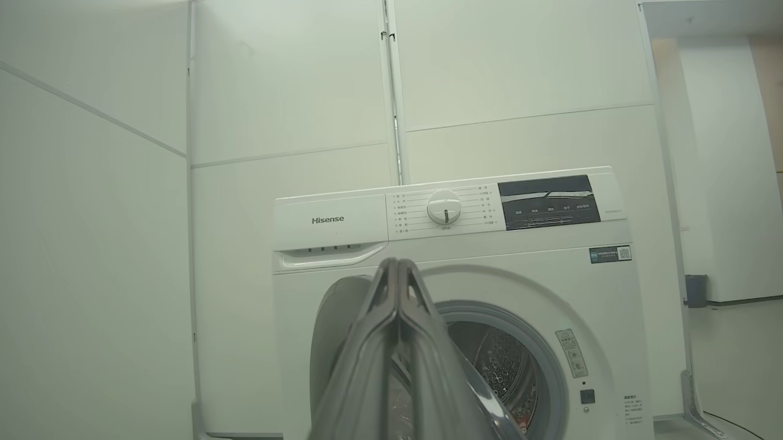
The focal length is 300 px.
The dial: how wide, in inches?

1.9 in

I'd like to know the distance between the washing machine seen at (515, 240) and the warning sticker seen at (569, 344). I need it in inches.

6.9 in

